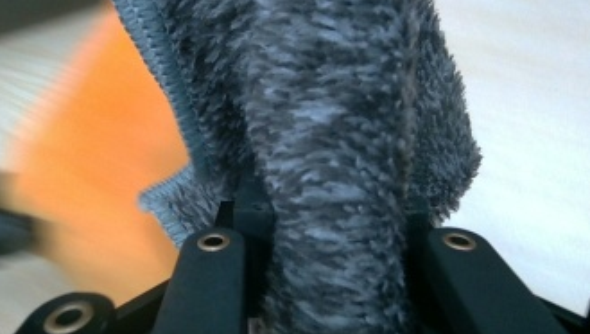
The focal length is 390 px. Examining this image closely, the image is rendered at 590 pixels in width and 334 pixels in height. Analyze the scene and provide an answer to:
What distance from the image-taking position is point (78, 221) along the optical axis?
22.9 centimetres

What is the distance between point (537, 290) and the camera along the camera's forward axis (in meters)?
0.198

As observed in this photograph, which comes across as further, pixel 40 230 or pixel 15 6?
pixel 15 6

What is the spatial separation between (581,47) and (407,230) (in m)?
0.261

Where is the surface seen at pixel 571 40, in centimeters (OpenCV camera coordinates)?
(18.4, -8.5, 26.3)

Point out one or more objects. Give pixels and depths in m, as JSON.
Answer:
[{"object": "grey fuzzy cloth", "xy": [330, 119], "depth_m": 0.071}]

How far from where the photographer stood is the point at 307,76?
2.80 inches

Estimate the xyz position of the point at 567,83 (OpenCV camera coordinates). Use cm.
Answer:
(17.2, -5.3, 24.9)

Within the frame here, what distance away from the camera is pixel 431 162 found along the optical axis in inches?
4.00

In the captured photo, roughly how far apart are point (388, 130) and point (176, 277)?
1.78 inches

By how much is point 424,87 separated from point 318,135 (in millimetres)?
36

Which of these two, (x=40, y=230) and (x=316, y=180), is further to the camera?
(x=40, y=230)

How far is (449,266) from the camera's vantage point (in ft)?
0.221

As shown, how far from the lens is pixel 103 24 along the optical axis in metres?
0.309

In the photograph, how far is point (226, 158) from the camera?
99 millimetres

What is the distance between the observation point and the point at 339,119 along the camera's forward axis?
0.071 metres

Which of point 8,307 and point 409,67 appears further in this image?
point 8,307
